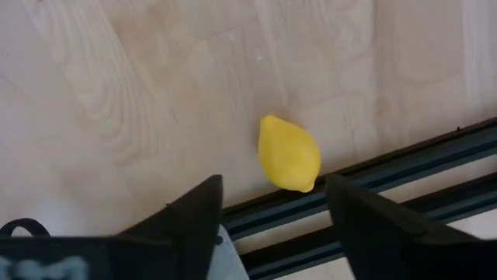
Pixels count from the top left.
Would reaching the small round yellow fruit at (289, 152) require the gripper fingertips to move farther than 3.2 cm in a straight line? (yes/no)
Yes
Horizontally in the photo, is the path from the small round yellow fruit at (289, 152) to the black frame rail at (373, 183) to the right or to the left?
Right
